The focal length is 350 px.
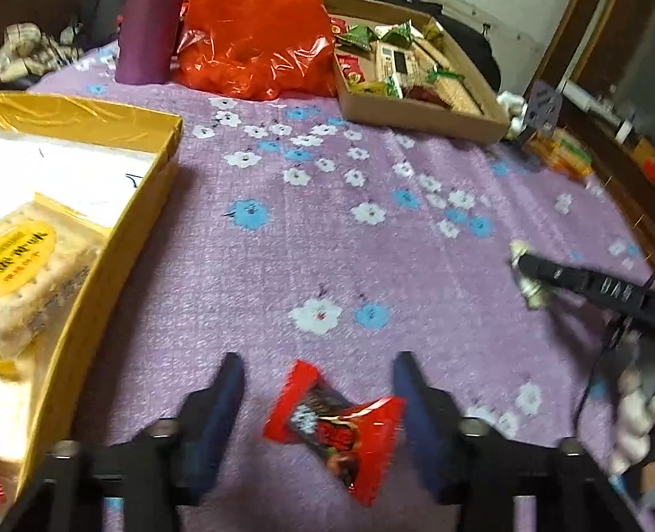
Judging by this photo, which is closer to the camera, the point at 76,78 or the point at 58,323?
the point at 58,323

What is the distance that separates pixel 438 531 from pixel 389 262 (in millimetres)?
158

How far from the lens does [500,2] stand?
119.9 cm

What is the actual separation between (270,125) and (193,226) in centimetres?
14.2

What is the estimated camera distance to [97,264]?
11.3 centimetres

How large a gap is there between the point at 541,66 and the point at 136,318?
183.6cm

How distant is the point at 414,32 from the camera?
0.448m

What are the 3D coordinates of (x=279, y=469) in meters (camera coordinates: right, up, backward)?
(-0.019, -0.082, -0.123)

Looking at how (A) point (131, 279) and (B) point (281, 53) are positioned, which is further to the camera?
(B) point (281, 53)

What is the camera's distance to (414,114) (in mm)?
322

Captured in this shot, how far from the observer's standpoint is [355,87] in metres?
0.322

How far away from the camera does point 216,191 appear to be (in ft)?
0.717

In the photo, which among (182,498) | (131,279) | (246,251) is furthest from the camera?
(246,251)

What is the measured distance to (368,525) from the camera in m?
0.114

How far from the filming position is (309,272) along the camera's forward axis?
0.642ft

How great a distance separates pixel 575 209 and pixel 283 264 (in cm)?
41.5

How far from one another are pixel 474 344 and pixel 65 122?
0.314m

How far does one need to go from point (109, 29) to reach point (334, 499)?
5.287 feet

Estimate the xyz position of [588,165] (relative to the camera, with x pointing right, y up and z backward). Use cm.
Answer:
(43.0, 16.5, -44.0)

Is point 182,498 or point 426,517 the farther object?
point 426,517

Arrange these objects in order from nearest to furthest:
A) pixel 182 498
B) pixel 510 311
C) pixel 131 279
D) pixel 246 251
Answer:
pixel 182 498 < pixel 131 279 < pixel 246 251 < pixel 510 311

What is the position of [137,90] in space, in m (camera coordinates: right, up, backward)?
(-0.183, 0.171, -0.273)

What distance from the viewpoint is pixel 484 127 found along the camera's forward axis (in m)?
0.342
